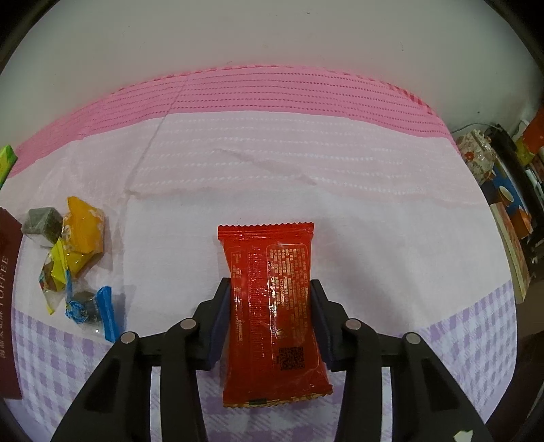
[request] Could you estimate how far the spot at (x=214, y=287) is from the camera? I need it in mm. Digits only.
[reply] 123
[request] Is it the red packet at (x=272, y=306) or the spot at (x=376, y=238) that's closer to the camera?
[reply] red packet at (x=272, y=306)
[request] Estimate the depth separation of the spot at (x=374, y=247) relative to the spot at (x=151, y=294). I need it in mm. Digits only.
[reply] 24
